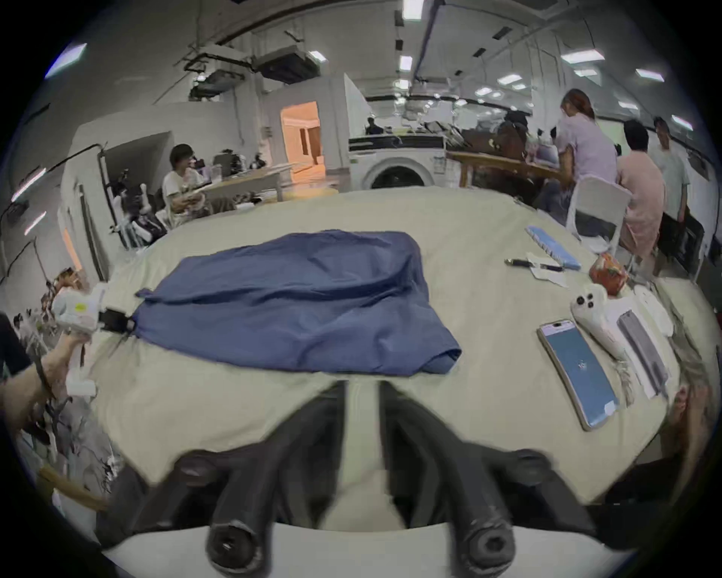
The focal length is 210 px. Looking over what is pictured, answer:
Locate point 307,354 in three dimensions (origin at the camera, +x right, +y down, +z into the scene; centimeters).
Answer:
(-6.0, 7.2, 22.7)

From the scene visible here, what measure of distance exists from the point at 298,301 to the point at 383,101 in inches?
318.11

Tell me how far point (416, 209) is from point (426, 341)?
53.4 centimetres

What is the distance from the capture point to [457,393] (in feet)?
0.590

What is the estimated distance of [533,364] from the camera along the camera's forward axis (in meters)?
0.184

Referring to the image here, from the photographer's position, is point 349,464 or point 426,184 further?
point 426,184

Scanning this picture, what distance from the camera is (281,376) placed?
213 mm

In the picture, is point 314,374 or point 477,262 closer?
point 314,374

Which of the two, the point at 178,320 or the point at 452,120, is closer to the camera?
the point at 178,320

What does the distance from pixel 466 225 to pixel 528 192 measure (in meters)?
1.671

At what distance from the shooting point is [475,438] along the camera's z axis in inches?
5.57

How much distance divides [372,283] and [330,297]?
61 mm

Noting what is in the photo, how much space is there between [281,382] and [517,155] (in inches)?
60.35

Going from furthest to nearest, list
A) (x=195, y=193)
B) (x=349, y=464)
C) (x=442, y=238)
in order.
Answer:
(x=195, y=193), (x=442, y=238), (x=349, y=464)

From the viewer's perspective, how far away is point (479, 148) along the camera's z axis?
1170 mm

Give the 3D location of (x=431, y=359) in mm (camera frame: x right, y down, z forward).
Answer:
(71, 71, 201)

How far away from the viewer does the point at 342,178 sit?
493.6 centimetres

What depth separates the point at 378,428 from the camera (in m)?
0.164

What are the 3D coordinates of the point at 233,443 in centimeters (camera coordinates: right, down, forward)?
(-12.2, 14.8, 14.5)

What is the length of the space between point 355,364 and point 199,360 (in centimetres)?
21.7

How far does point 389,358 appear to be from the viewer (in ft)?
0.688

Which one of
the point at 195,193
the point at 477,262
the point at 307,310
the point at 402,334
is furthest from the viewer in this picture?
the point at 195,193

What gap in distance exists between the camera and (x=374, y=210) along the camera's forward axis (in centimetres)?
65.6
